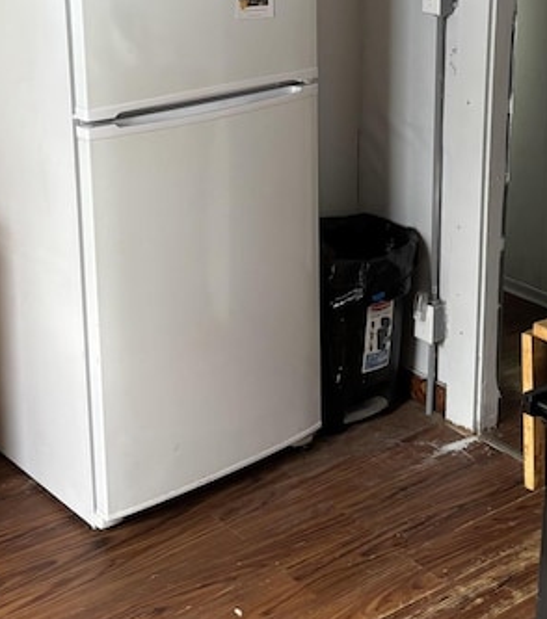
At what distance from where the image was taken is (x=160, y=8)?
2.75m

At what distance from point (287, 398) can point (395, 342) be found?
0.46 meters

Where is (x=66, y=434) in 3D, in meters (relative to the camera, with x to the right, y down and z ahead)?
(-0.51, 0.30, 3.10)

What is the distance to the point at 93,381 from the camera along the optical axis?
2960 mm

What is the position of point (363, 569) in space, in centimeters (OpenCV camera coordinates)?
(21, 61, 298)

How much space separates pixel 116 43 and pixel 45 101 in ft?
0.75

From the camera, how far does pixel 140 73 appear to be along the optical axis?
277cm

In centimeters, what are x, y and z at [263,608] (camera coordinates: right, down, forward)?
(-2, 66, 285)

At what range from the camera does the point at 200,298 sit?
10.0ft

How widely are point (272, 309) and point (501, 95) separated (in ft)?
2.74

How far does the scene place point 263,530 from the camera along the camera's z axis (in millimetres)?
3139

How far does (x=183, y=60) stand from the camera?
9.31ft

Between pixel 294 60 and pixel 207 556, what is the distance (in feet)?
4.00

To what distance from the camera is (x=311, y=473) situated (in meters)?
3.41

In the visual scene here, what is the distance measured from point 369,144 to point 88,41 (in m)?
1.27

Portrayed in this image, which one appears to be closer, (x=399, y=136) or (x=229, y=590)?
(x=229, y=590)

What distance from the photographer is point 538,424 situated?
88.3 inches

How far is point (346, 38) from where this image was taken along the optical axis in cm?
361

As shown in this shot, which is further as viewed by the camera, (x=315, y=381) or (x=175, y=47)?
(x=315, y=381)

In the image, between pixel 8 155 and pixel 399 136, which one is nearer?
pixel 8 155

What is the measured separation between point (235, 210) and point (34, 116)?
1.75ft
